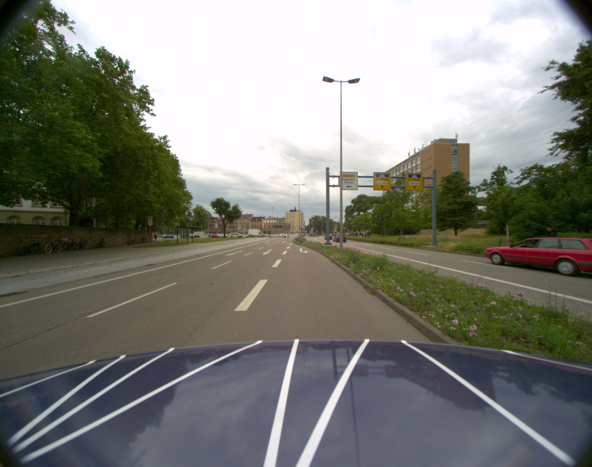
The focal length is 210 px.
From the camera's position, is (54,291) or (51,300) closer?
(51,300)

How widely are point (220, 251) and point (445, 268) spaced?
1915 centimetres

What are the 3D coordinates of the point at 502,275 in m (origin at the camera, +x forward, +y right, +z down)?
(8.20, 8.10, 1.55)

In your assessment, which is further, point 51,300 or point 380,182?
point 380,182

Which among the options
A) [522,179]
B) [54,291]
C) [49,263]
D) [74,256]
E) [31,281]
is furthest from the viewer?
[522,179]

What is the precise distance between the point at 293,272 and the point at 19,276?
38.8ft

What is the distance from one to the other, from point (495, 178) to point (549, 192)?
13313 mm

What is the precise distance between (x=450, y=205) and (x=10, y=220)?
7747 centimetres

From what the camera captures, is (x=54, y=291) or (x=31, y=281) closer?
(x=54, y=291)

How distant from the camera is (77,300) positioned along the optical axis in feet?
19.6

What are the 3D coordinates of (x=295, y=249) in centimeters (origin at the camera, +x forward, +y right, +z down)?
(2165, -16, 138)

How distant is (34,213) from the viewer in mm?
38363

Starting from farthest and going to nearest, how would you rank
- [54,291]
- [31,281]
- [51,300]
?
[31,281], [54,291], [51,300]

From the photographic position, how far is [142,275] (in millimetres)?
9686

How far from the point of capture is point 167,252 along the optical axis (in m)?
19.0

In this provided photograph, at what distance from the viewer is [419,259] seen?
13131mm

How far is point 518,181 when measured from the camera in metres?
27.9

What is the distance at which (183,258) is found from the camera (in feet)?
52.9

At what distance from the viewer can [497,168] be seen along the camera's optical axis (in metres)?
31.4

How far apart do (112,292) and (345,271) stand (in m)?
8.08

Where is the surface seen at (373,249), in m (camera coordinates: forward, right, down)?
(21.03, 7.76, 1.39)

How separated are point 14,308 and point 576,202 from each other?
3568 cm

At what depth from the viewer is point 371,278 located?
6.74m
